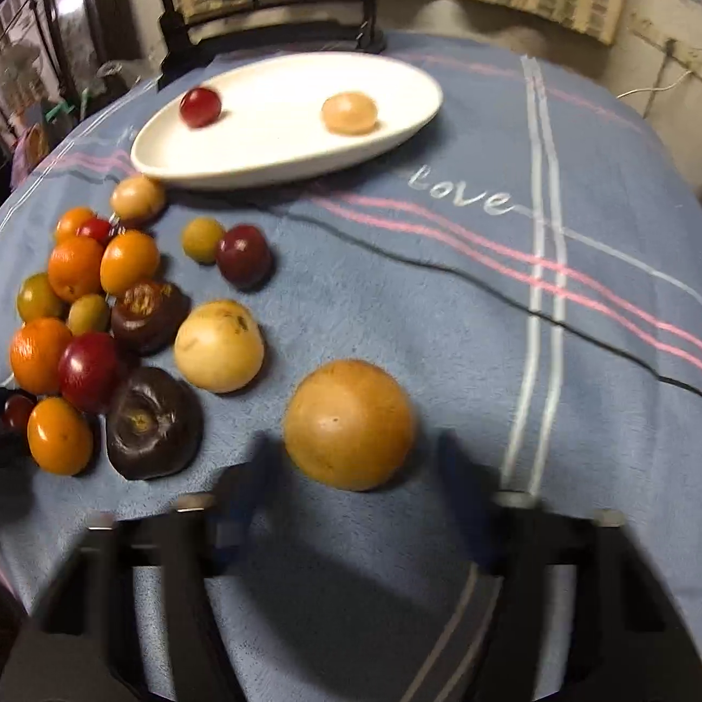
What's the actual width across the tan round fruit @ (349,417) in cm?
Close to 4.1 cm.
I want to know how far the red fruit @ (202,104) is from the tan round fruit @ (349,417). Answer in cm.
About 29.6 cm.
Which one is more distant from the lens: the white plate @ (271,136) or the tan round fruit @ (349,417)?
That would be the white plate.
